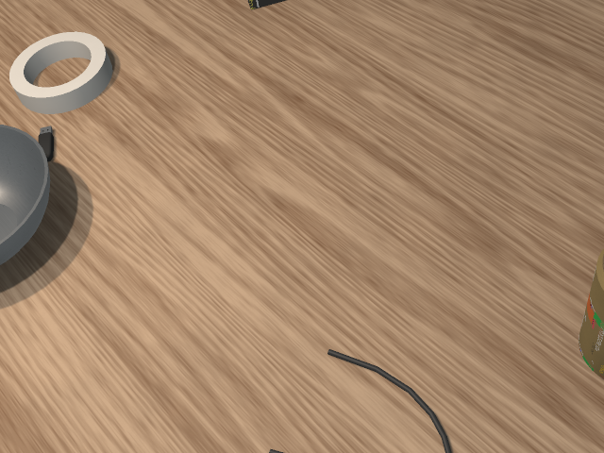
For this image, determine the depth of the USB stick at pixel (x=47, y=142). I need it in meters. Leave out the unit. 0.832
What's the spatial distance between the spot at (x=22, y=195) and the USB stick at pixel (x=47, y=142)? I need it in meters. Leave out the unit. 0.071
For the spot at (x=22, y=195) and the spot at (x=578, y=304), whose distance to the camera is larger? spot at (x=22, y=195)
What depth does the camera see the spot at (x=59, y=53) at? I need it in meters. Leave out the unit. 0.922
how far away is the spot at (x=417, y=400) from the camera in this shot
I need it in meters. Leave out the unit. 0.606
